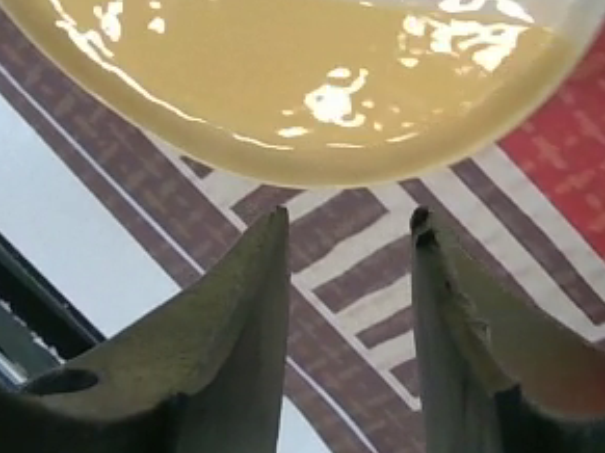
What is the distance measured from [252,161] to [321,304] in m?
0.068

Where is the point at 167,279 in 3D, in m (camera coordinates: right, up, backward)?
(-0.054, -0.020, -0.337)

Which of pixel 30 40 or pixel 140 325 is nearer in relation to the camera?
pixel 140 325

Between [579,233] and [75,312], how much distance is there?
0.814 feet

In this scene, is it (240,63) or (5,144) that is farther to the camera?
(5,144)

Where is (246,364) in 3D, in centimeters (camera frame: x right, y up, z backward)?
(-0.6, -1.5, -9.1)

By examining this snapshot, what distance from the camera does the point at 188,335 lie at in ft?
0.302

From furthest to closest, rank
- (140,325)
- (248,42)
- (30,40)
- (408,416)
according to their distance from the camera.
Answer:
(408,416)
(30,40)
(248,42)
(140,325)

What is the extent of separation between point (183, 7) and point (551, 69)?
109 millimetres

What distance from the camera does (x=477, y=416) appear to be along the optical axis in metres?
0.070

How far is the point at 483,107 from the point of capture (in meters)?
0.209

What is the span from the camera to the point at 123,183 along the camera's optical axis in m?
0.311

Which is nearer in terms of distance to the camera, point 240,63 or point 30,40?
point 240,63

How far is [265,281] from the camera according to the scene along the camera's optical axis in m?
0.111

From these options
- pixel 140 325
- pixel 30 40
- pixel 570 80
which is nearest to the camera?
pixel 140 325

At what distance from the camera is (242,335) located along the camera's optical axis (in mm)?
92

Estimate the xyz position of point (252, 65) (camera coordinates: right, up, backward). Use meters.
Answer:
(-0.015, 0.048, -0.239)

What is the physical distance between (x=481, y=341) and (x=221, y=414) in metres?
0.029

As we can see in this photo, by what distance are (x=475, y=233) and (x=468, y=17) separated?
0.244 ft

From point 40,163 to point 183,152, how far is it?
0.089 metres

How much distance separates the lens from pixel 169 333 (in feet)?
0.305

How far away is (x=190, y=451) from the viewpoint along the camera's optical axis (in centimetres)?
6.3

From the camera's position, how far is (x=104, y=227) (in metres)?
0.335
